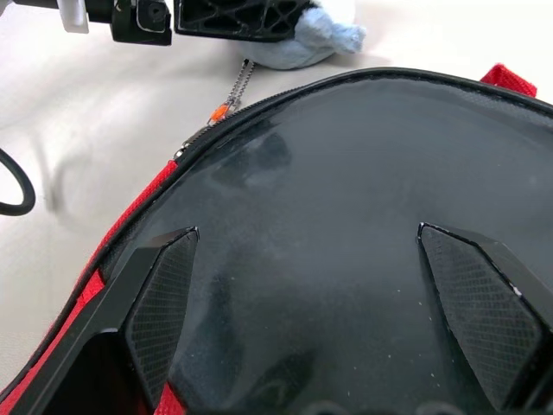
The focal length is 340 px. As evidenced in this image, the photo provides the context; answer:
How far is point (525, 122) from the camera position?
127 millimetres

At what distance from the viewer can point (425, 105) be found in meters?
0.136

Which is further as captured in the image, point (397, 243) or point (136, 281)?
point (397, 243)

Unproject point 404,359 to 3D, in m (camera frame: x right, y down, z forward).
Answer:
(0.035, 0.040, 0.090)

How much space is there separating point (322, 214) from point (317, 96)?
0.057 m

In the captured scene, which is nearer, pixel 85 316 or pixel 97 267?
pixel 85 316

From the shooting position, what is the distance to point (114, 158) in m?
0.198

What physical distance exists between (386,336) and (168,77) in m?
0.215

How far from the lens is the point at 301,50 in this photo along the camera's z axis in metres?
0.198

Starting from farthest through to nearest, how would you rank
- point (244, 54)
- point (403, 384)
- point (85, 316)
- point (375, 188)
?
point (244, 54) > point (375, 188) > point (403, 384) > point (85, 316)

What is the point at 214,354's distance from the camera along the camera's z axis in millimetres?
95

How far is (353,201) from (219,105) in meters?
0.118

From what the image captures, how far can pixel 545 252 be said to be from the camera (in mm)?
101

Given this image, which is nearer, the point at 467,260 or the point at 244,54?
the point at 467,260

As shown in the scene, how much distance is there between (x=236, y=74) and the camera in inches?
8.41

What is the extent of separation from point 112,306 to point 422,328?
8.0cm

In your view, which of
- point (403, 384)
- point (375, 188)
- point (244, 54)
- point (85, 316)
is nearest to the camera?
point (85, 316)

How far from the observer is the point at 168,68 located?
239mm

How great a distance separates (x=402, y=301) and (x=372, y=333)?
13 millimetres

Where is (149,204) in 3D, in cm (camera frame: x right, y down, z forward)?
(-4.4, -0.2, 12.2)

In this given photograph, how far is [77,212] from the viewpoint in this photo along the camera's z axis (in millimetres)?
180

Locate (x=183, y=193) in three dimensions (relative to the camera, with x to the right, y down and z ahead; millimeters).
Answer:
(-33, -6, 126)

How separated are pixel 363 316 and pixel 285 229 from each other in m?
0.037
